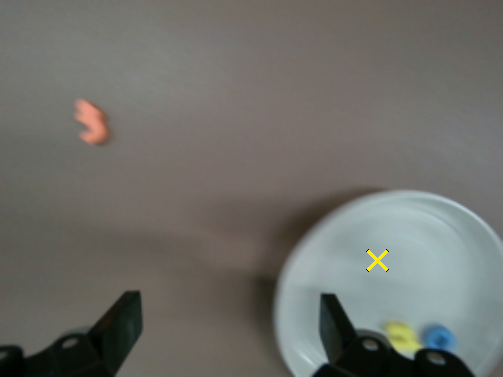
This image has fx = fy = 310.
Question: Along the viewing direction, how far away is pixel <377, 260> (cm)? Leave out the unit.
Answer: 26.0

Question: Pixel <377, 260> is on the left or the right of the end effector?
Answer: right

